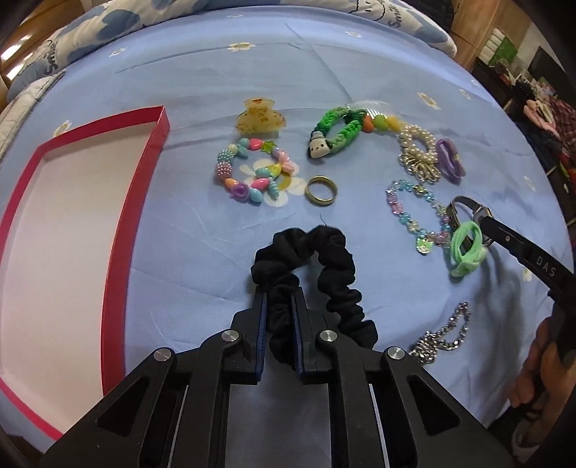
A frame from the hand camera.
### Can you tell how far the scrunchie at (x=306, y=266) is from the camera in centimeters? Return JSON.
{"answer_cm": 13.4}

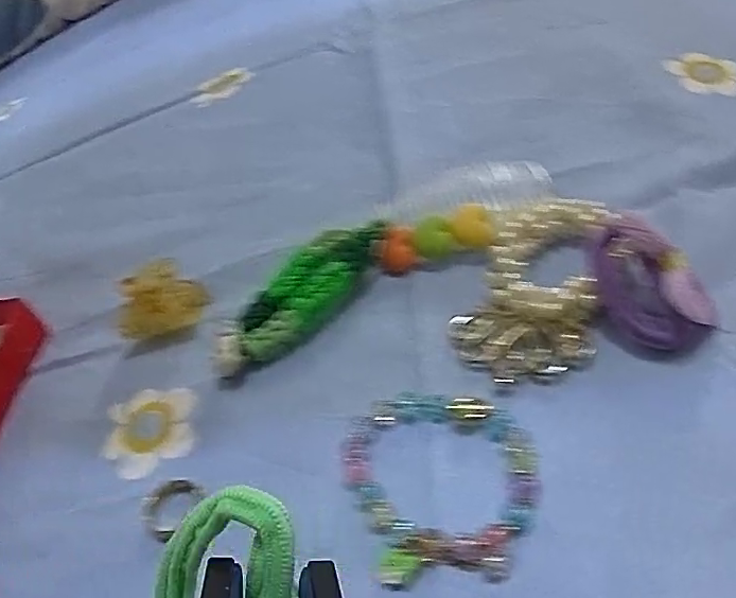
### Can you tell how far the point at (x=368, y=206) is from the camera in centimeters? Return JSON.
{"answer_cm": 31.0}

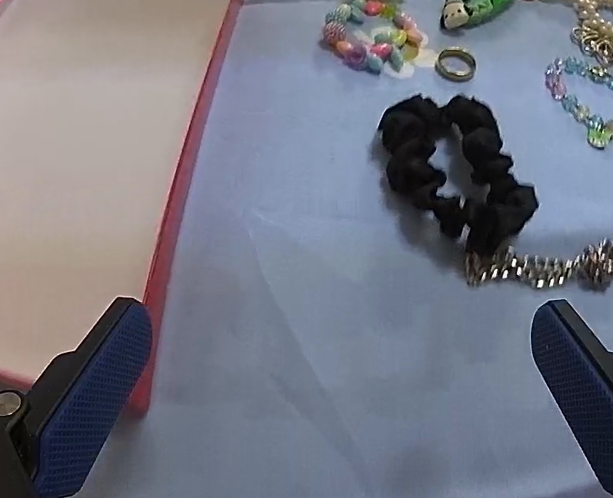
### Can you tell how far the point at (x=549, y=41) is from the camera in centimeters? Return JSON.
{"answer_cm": 25.6}

